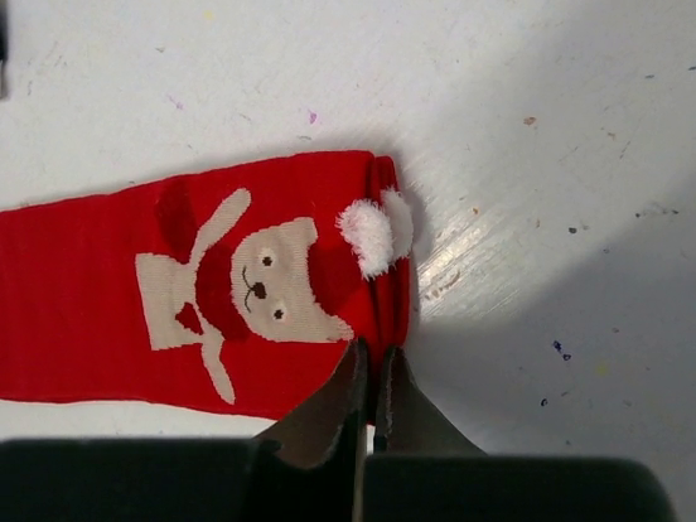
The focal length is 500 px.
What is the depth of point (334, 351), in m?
0.15
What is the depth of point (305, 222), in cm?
14.3
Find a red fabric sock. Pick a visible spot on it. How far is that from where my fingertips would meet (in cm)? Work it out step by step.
Where the fingertips would meet: pixel (381, 354), depth ≈ 14.9 cm
Red fabric sock: pixel (214, 291), depth ≈ 15.9 cm
Ahead = object depth - fingertip depth = 15.9 - 14.9 = 1.0 cm
Right of the fingertips ≈ -5.4 cm
Down from the fingertips ≈ -1.9 cm
Total distance = √(ahead² + right² + down²) = √(1.0² + (-5.4)² + (-1.9)²) = 5.8 cm
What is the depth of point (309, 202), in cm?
14.2
